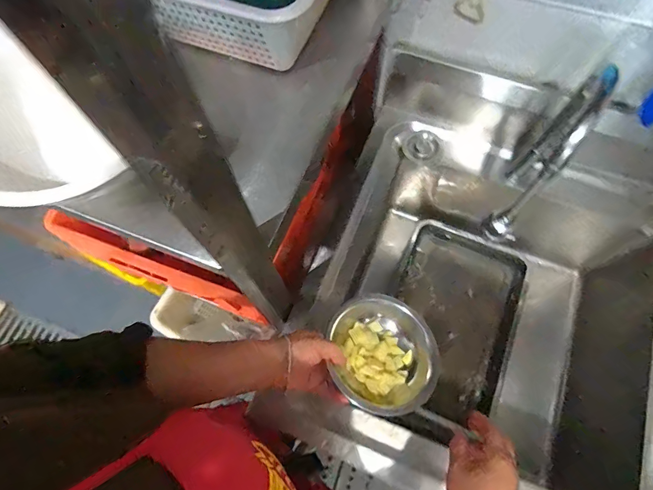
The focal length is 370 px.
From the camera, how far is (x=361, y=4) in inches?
22.11

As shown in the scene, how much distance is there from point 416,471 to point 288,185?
1.794 ft

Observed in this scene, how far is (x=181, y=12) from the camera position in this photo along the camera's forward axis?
0.436 metres

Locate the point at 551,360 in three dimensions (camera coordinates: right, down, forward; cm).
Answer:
(50.7, 26.0, 83.7)

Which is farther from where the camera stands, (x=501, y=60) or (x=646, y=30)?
(x=501, y=60)

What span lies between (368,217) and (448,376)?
1.325 feet

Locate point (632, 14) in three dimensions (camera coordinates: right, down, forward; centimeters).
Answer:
(44.4, -33.4, 53.9)

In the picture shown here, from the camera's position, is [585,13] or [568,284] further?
[568,284]

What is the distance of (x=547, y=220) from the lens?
84.2 cm

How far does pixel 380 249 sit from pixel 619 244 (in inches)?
19.41

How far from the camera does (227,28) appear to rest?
1.428ft

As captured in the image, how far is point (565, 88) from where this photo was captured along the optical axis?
2.136 ft

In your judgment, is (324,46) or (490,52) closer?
(324,46)

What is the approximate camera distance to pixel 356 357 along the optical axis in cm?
55.4

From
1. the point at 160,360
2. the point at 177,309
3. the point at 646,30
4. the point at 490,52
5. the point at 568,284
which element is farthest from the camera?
the point at 177,309

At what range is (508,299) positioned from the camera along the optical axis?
2.891 ft

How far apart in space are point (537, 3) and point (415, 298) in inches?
23.22

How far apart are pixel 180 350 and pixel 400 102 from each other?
64.6cm

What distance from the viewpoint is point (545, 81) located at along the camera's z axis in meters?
0.665

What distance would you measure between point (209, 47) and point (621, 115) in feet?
2.289

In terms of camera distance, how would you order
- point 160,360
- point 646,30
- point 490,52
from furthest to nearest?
point 490,52 > point 646,30 > point 160,360

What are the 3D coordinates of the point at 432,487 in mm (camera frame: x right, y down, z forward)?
(161, 369, 565)

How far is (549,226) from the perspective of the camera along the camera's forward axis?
850mm
